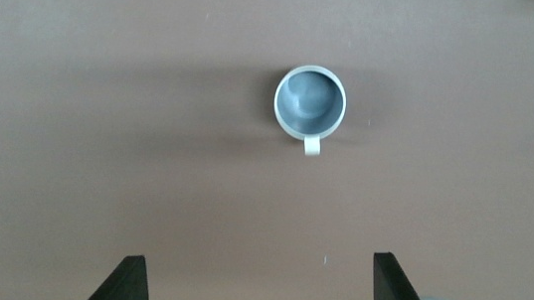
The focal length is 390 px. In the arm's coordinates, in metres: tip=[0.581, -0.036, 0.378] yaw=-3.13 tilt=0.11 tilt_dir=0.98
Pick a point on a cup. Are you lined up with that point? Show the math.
Cup: at (309, 102)
Going straight down, the gripper lands at: (291, 111)
Offset right in the picture ≈ 0.024 m
Offset up in the picture ≈ 0.010 m
Picture right, in the arm's axes = (cos(yaw), sin(yaw)) = (cos(-3.13), sin(-3.13)) = (-1.000, -0.012)
Picture up, in the arm's axes = (-sin(yaw), cos(yaw)) = (0.012, -1.000)
Move = offset right · picture right + offset up · picture up = 0.024 · (-1.000, -0.012) + 0.010 · (0.012, -1.000) = (-0.024, -0.010) m
New position = tip + move = (0.581, -0.036) + (-0.024, -0.010) = (0.557, -0.046) m
Length of the move = √((-0.024)² + (-0.010)²) = 0.026 m
Lined up (within 0.02 m)? 0.026 ≥ 0.02, so no
